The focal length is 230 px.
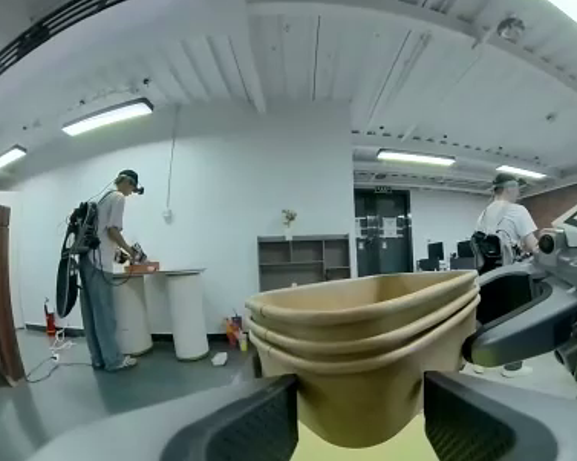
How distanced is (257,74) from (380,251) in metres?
3.540

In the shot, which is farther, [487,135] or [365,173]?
[365,173]

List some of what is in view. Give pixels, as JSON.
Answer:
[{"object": "container", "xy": [361, 333]}]

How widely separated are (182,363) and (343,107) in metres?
2.786

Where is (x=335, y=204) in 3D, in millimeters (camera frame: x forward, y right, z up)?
(2194, 442, 256)

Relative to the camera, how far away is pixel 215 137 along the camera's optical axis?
2371 mm

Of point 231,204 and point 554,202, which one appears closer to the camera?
point 231,204

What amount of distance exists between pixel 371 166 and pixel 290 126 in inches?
68.13

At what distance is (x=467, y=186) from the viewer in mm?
3722

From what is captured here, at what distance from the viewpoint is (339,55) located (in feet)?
5.763

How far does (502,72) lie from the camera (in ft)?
4.478

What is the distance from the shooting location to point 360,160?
350.1 cm

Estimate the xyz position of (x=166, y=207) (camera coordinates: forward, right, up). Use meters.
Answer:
(2.309, -1.208, 0.241)

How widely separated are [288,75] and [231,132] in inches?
30.12

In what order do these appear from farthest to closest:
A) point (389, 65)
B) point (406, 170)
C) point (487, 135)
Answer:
1. point (406, 170)
2. point (487, 135)
3. point (389, 65)

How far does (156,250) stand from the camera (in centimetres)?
225.9

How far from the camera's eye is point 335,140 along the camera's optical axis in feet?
7.516

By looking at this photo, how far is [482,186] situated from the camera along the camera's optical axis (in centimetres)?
363.7
